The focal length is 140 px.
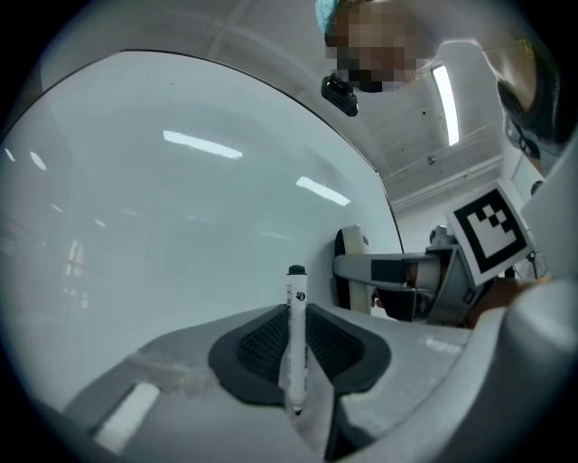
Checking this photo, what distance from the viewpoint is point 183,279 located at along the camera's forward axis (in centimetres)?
8.3

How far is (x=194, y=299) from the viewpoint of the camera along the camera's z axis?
0.084m

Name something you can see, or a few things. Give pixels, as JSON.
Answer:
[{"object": "white marker", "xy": [295, 335]}]

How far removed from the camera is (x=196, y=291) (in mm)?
86

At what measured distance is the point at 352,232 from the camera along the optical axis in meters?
0.145
